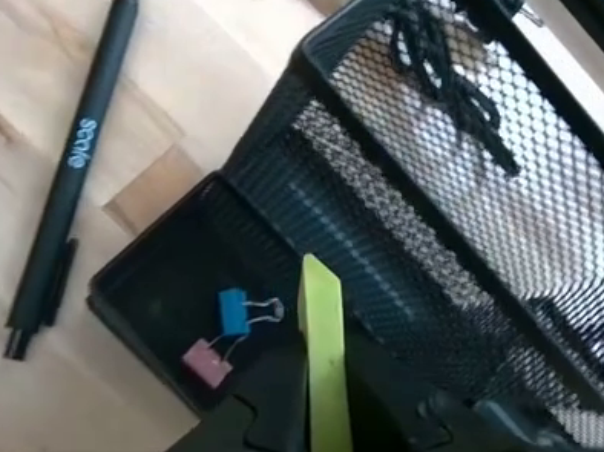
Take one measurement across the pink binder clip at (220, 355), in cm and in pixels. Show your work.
True size ≈ 1.4 cm
Endpoints: (204, 339), (232, 367)
Apparent size = sqrt((232 - 204)^2 + (367 - 339)^2) = 40 px
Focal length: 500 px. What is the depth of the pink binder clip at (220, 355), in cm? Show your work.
Distance from the camera = focal length * true size / apparent size = 500 * 1.4 / 40 = 17.5 cm
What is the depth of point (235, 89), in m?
0.21
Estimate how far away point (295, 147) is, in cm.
20.7
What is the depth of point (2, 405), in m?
0.15
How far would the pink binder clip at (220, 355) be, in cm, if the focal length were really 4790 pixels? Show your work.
Distance from the camera = focal length * true size / apparent size = 4790 * 1.4 / 40 = 167.7 cm
